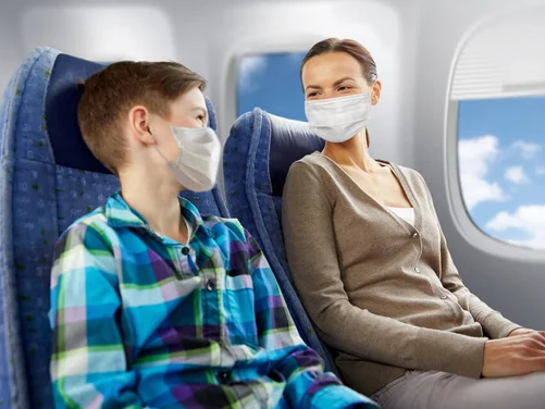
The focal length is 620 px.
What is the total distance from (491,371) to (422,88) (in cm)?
245

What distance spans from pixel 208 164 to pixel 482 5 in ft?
8.85

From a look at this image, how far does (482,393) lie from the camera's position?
1340mm

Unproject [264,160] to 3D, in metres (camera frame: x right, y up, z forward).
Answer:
(-0.02, 0.13, 1.83)

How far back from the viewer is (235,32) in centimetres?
383

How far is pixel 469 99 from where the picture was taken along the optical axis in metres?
3.45

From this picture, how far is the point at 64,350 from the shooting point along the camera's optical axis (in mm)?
1034

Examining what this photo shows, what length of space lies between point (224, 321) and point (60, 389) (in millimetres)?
331

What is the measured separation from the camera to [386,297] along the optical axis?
5.34 ft

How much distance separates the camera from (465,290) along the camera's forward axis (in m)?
1.92

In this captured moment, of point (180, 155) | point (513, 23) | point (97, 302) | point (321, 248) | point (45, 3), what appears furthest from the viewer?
point (45, 3)

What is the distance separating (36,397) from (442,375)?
0.88 m

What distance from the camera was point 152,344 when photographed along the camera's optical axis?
1128 millimetres

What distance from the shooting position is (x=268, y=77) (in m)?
3.87

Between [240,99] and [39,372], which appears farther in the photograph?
[240,99]

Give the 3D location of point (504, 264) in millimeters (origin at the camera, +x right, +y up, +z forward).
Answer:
(1230, -321, 3347)

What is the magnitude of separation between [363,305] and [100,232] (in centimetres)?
78

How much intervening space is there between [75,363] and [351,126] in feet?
3.79

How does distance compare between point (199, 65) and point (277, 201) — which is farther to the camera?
point (199, 65)

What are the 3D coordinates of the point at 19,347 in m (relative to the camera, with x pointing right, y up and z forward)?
(-0.46, -0.26, 1.12)

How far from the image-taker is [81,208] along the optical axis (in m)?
1.31

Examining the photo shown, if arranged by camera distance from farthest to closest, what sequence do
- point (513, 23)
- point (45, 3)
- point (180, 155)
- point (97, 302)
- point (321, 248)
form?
1. point (45, 3)
2. point (513, 23)
3. point (321, 248)
4. point (180, 155)
5. point (97, 302)
